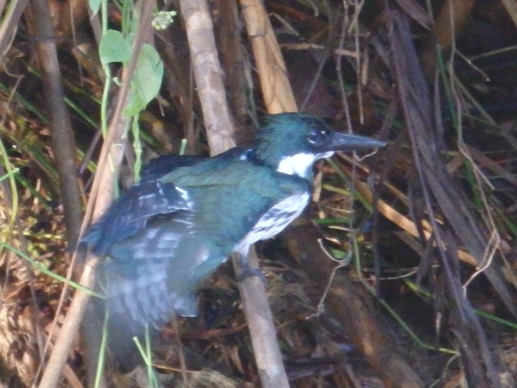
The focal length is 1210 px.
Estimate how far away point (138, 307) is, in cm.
101.1
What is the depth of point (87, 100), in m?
1.406
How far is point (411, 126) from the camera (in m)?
1.246
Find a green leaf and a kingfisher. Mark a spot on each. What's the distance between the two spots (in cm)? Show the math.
Green leaf: at (147, 74), depth ≈ 105.3 cm
Kingfisher: at (205, 218), depth ≈ 110.5 cm
Difference across the image ≈ 13.5 cm
Depth difference = 110.5 - 105.3 = 5.2 cm
Total distance = √(difference across the image² + depth difference²) = √(13.5² + 5.2²) = 14.5 cm
